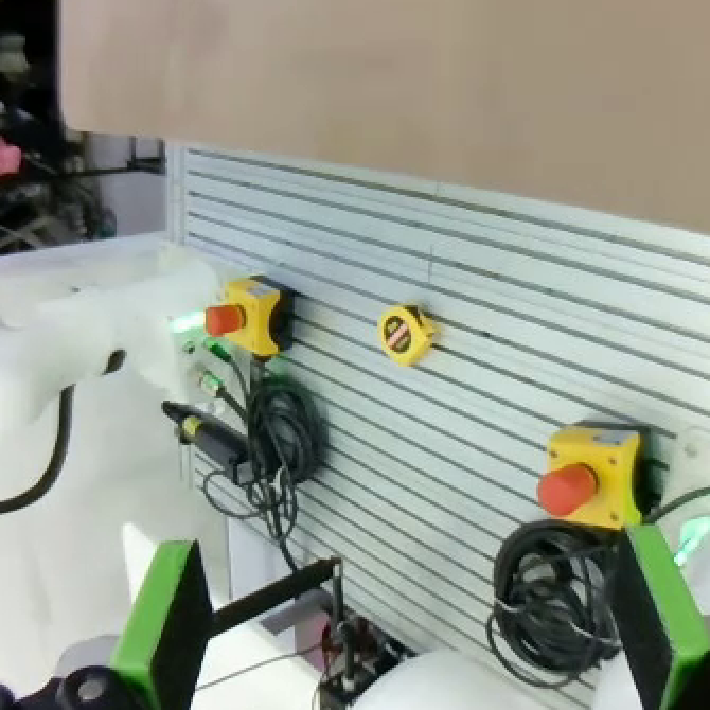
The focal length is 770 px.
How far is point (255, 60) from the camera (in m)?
0.683
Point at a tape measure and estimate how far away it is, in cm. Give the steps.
Location: (405, 327)
Edges: (384, 312), (425, 353)
Span in the image = sqrt((425 - 384)**2 + (353 - 312)**2) = 58 px
Physical span ~ 6.2 cm
Distance from the camera = focal length * physical span / span in the image = 770 * 6.2 / 58 = 82.3 cm
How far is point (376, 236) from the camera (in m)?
0.819
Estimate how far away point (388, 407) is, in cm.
86.5
